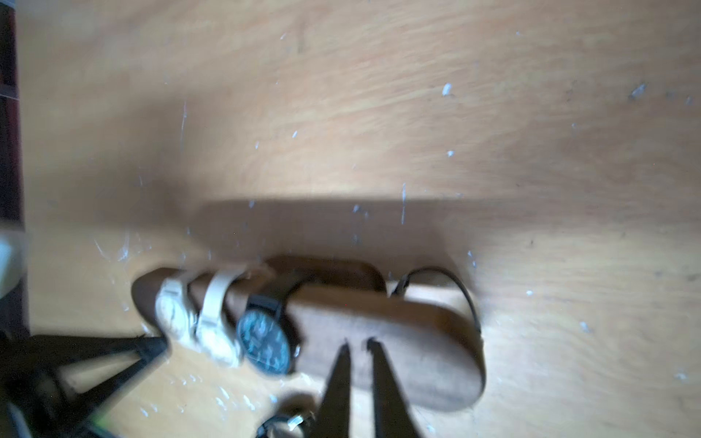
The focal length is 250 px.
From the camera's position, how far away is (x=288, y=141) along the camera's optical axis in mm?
238

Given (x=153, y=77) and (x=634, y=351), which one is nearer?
(x=634, y=351)

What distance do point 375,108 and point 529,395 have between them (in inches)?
9.00

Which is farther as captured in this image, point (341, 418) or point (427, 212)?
point (427, 212)

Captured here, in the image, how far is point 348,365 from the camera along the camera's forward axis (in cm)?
8.2

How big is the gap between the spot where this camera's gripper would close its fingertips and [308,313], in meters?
0.045

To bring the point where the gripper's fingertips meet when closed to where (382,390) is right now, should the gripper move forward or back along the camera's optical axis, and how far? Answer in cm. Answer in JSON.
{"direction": "back", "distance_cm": 2.5}

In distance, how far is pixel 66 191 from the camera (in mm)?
399

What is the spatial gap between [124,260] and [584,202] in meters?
0.511

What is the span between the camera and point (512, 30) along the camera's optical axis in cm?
16.8

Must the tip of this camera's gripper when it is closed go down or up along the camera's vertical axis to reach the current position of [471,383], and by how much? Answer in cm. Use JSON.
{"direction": "down", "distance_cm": 1.7}

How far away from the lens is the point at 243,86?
258 mm

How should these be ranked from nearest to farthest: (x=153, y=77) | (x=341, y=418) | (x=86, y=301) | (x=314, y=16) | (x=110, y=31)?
(x=341, y=418)
(x=314, y=16)
(x=153, y=77)
(x=110, y=31)
(x=86, y=301)

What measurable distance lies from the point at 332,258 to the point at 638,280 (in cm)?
20.6

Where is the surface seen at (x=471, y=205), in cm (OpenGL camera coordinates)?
(8.6, 0.8, -18.0)

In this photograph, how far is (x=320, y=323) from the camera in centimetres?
13.0

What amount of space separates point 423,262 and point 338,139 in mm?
122

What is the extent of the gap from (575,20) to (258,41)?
0.858ft

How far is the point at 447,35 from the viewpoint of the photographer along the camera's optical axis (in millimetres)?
183

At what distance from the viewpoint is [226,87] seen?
0.266m

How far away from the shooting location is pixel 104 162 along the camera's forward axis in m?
0.357

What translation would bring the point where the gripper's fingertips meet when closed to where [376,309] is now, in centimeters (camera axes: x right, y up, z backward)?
(1.0, 0.7, -2.8)

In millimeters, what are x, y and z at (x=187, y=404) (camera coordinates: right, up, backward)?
(-209, -218, -304)

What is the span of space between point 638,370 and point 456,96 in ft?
0.652

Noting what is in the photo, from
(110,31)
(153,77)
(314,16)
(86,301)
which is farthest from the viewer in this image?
(86,301)

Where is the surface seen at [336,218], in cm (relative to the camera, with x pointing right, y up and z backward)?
(-1.6, -0.1, -22.1)

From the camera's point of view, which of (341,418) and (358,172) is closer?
(341,418)
